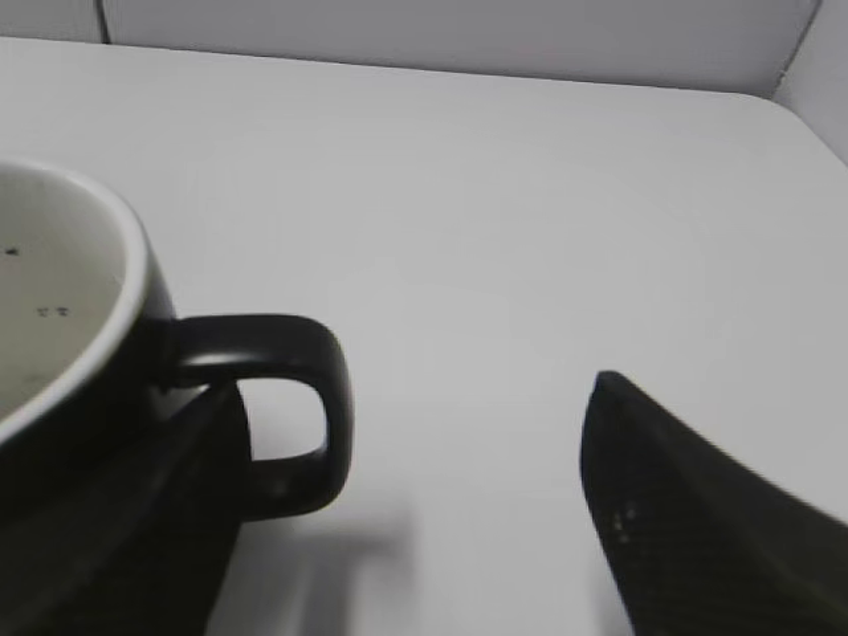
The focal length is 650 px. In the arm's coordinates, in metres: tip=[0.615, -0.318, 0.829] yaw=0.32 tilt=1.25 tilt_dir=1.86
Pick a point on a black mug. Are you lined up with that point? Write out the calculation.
Black mug: pixel (81, 398)
Going straight down, the gripper lands at: (399, 568)
Offset right in the picture ~ -0.047 m
Offset up in the picture ~ -0.017 m (measured in the arm's xy plane; from this camera angle, the point appears above the landing spot)
Picture right, in the arm's axes = (cos(yaw), sin(yaw)) = (cos(0.32), sin(0.32)) = (0.949, 0.315)
Picture up, in the arm's axes = (-sin(yaw), cos(yaw)) = (-0.315, 0.949)
Move = offset right * picture right + offset up * picture up = -0.047 * (0.949, 0.315) + (-0.017) * (-0.315, 0.949) = (-0.039, -0.031) m
Goal = tip + move = (0.615, -0.318) + (-0.039, -0.031) = (0.576, -0.349) m
Distance to move = sqrt((-0.039)**2 + (-0.031)**2) = 0.050 m
Lined up (within 0.02 m)? 0.050 >= 0.02, so no
